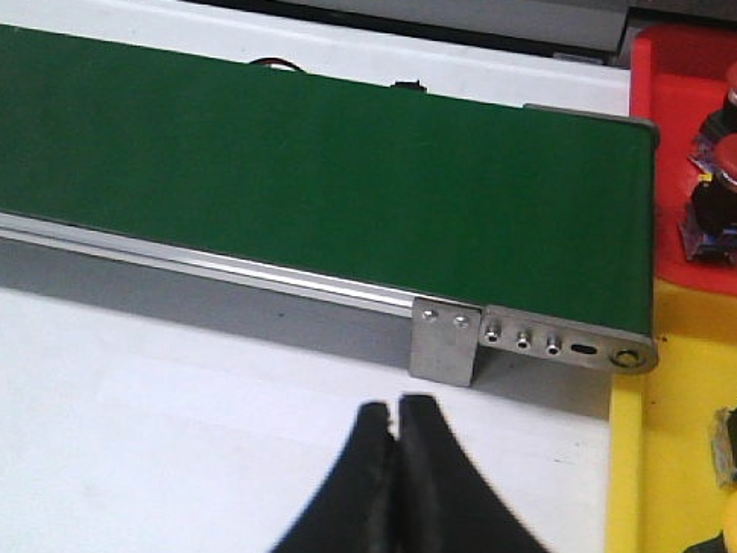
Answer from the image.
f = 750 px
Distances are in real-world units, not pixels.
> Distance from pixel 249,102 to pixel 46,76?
12.6 cm
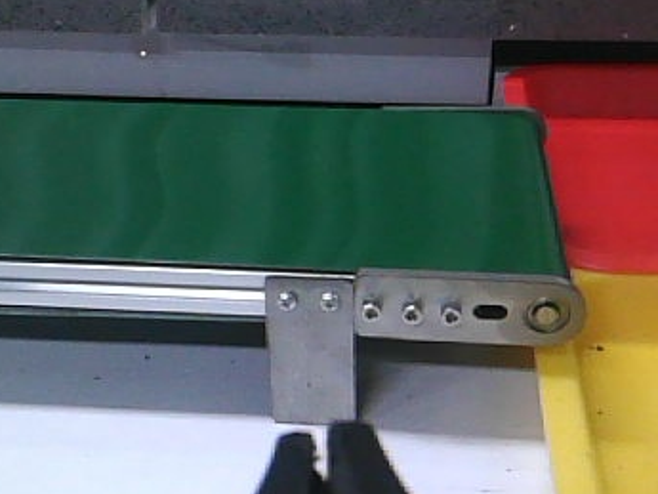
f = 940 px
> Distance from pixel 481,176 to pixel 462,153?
2.3 cm
